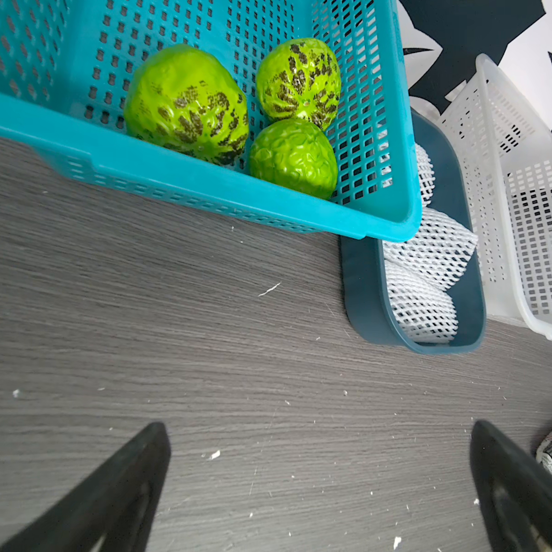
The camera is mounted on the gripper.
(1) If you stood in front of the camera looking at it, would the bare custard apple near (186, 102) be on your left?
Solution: no
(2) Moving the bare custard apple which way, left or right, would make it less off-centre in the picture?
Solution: right
